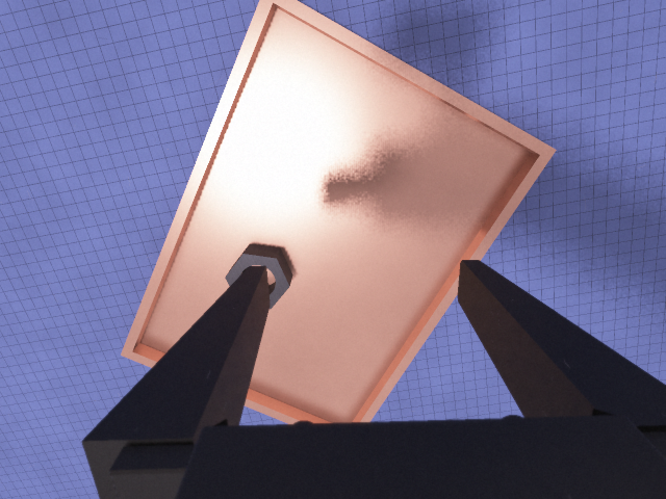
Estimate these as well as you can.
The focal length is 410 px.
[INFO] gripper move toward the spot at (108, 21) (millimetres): left 146, up 111, forward 133
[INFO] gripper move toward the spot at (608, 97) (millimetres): right 162, up 68, forward 127
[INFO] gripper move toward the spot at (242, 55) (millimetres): left 64, up 91, forward 116
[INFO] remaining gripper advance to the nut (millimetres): 106
